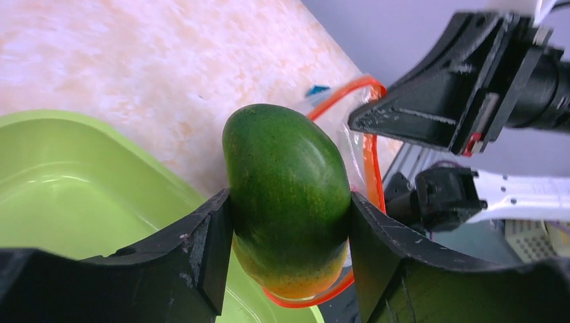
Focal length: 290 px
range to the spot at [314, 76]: 56.4 cm
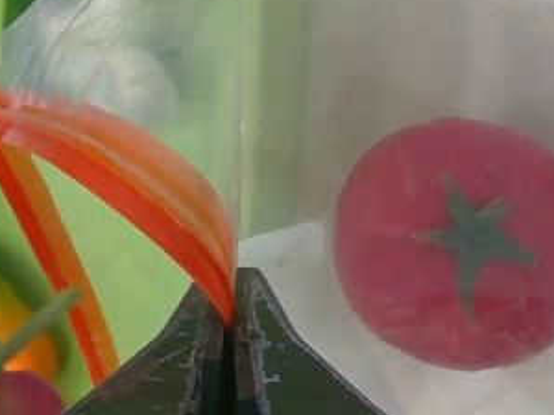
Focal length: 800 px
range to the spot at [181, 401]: 8.6 cm
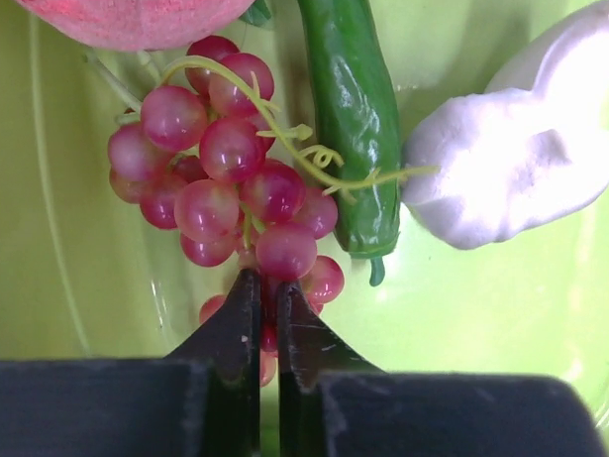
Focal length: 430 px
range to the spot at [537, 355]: 22.1 cm
